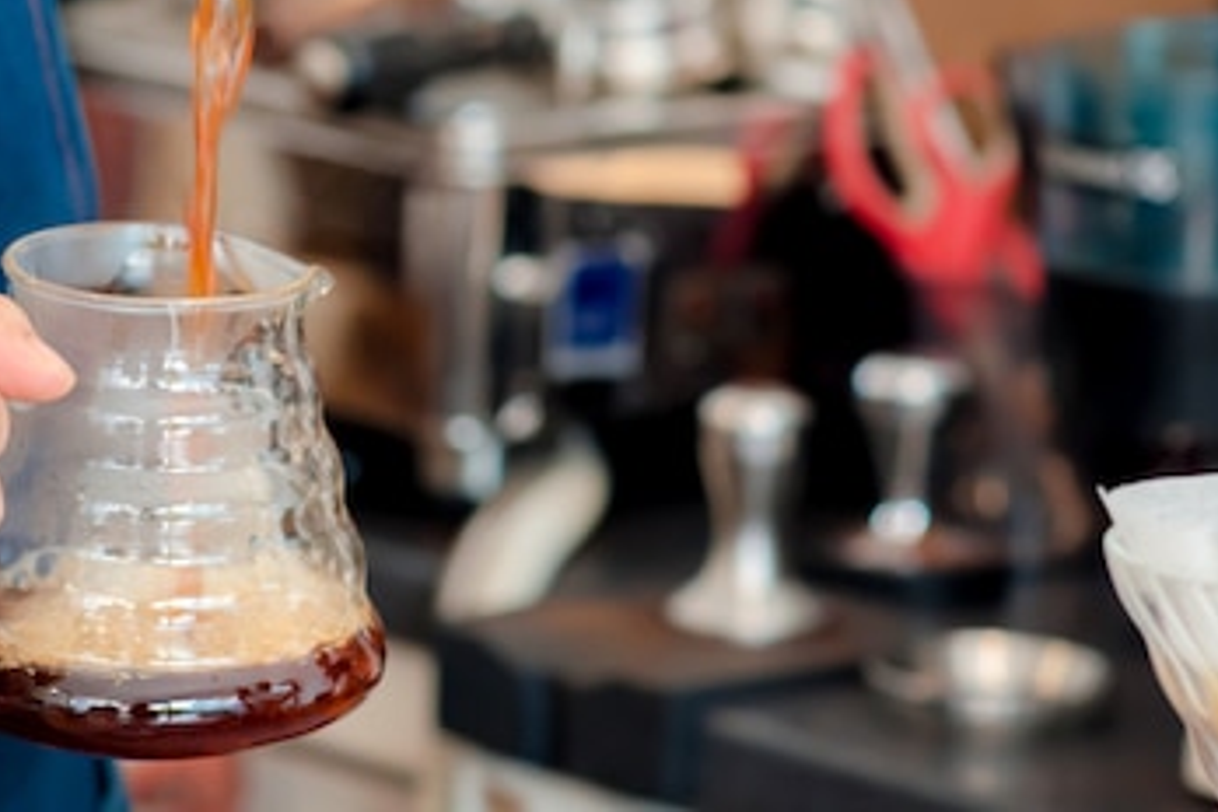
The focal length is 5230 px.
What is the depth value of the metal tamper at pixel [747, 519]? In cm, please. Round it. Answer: The depth is 207 cm.
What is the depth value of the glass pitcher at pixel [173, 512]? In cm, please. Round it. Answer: The depth is 123 cm.
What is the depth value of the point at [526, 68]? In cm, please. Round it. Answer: The depth is 239 cm.
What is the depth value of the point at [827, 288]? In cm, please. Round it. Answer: The depth is 228 cm.
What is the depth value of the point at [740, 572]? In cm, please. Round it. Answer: The depth is 206 cm.
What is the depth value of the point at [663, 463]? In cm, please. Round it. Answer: The depth is 229 cm.
